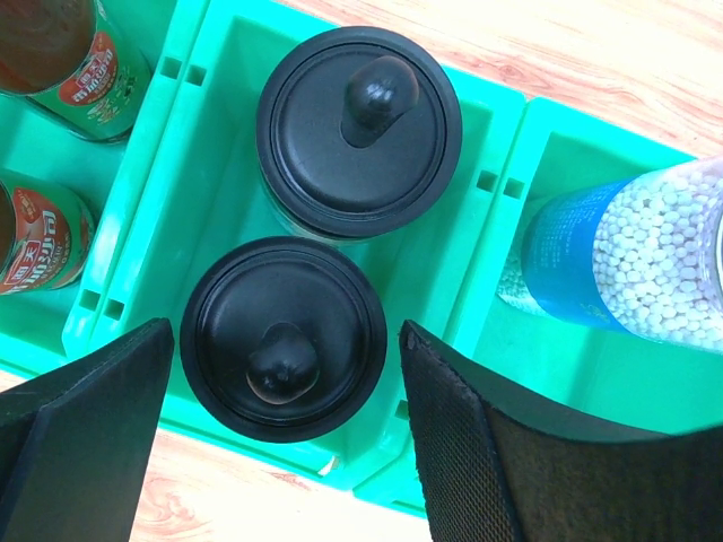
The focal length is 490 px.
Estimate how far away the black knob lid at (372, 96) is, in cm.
10.7
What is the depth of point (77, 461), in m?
0.091
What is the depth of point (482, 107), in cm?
17.4
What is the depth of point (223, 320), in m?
0.137
